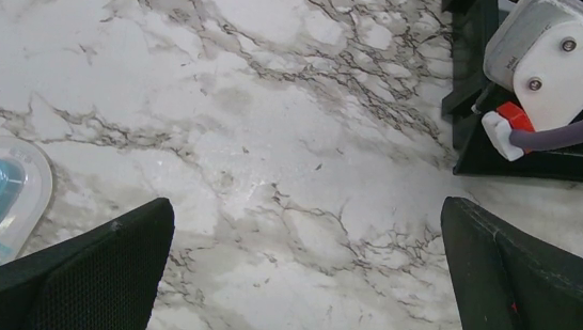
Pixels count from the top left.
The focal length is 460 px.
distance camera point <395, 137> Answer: 353 millimeters.
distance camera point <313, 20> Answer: 365 millimeters.
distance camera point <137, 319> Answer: 125 millimeters.
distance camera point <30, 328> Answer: 81 millimeters.
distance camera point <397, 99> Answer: 358 millimeters.
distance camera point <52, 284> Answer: 87 millimeters.
